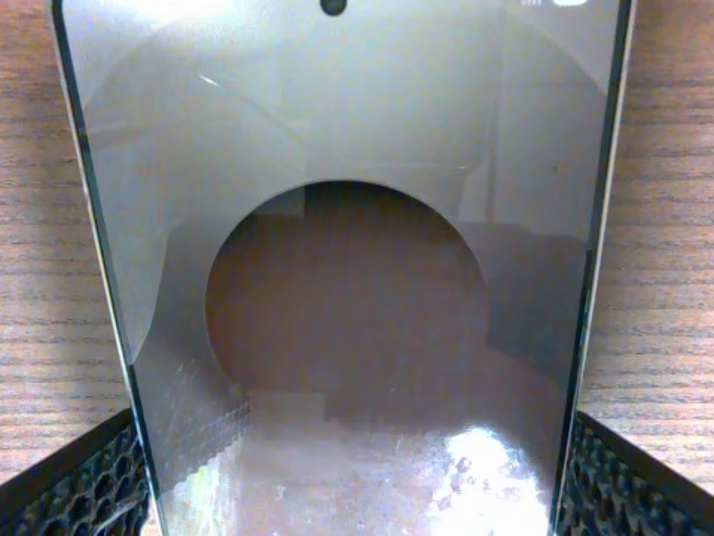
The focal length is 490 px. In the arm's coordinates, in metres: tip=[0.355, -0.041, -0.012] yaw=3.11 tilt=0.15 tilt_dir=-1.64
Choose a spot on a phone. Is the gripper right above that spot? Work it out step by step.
Phone: at (347, 149)
Spot straight below the gripper: (351, 439)
Error right in the picture ≈ -0.001 m
Error up in the picture ≈ 0.056 m
Picture right, in the arm's axes = (cos(yaw), sin(yaw)) = (cos(3.11), sin(3.11)) = (-1.000, 0.032)
Picture up, in the arm's axes = (-sin(yaw), cos(yaw)) = (-0.032, -1.000)
Move = error right × picture right + error up × picture up = -0.001 × (-1.000, 0.032) + 0.056 × (-0.032, -1.000) = (-0.001, -0.056) m
Goal = tip + move = (0.355, -0.041) + (-0.001, -0.056) = (0.354, -0.097) m
Distance to move = √((-0.001)² + (-0.056)²) = 0.056 m
Lined up (within 0.02 m)? 0.056 ≥ 0.02, so no
